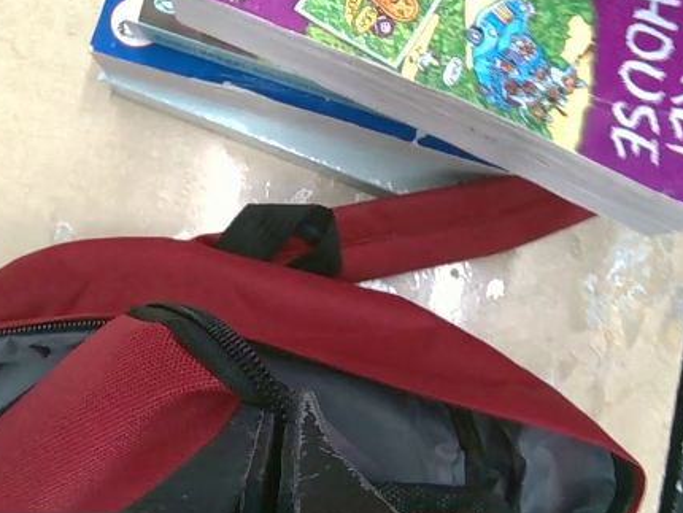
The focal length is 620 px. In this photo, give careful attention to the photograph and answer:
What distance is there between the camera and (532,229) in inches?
12.52

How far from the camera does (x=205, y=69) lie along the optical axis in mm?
273

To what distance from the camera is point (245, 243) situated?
10.55 inches

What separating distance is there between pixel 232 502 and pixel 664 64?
21.1 centimetres

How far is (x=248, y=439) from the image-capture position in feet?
0.342

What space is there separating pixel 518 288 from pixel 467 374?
0.365 feet

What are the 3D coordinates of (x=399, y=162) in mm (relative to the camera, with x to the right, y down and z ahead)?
(28, -45, 306)

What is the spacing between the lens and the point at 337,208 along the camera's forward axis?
30.7 centimetres

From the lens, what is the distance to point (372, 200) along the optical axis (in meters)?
0.310

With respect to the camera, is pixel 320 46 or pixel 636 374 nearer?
pixel 320 46

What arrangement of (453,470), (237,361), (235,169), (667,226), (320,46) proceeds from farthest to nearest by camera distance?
(235,169) > (453,470) > (667,226) > (320,46) > (237,361)

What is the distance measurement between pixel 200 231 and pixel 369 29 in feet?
0.488

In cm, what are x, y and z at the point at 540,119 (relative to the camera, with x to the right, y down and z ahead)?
(6.4, -4.4, 20.6)

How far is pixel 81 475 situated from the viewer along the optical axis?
13.2 centimetres

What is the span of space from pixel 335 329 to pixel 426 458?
7.3cm

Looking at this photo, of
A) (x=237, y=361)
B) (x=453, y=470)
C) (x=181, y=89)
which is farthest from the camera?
(x=181, y=89)

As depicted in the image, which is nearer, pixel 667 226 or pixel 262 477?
pixel 262 477

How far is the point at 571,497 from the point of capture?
262mm

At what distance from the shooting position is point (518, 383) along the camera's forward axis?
236mm

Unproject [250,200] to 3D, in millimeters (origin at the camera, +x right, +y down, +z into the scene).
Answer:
(-47, -28, 318)

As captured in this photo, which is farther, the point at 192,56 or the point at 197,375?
the point at 192,56

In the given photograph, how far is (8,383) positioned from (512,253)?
0.803ft

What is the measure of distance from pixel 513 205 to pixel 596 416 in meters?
0.122
